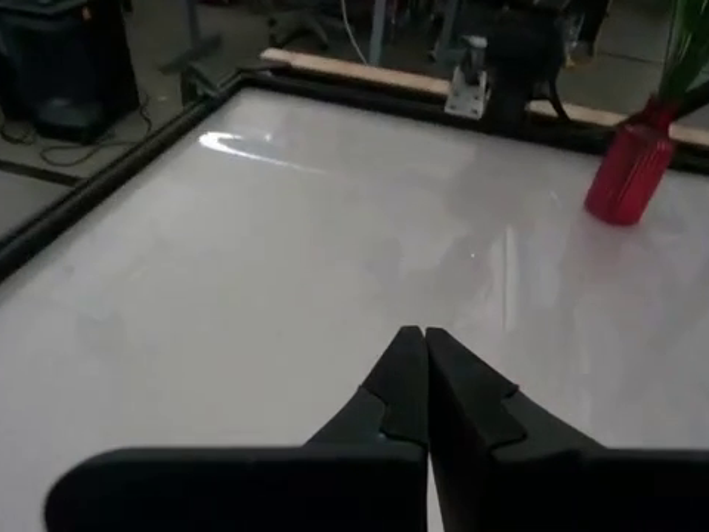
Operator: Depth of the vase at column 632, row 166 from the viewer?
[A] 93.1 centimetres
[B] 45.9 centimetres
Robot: [B] 45.9 centimetres
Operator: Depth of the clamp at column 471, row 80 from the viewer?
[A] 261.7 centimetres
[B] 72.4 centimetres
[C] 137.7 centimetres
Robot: [B] 72.4 centimetres
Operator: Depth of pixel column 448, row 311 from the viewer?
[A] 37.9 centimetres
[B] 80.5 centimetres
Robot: [A] 37.9 centimetres
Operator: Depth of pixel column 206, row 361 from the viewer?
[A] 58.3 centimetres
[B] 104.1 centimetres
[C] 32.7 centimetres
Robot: [C] 32.7 centimetres
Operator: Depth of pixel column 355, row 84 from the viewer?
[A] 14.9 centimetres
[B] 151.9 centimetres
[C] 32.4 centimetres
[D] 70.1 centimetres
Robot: [D] 70.1 centimetres
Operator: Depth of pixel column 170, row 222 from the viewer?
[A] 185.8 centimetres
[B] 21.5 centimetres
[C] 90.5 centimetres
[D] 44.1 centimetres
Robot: [D] 44.1 centimetres
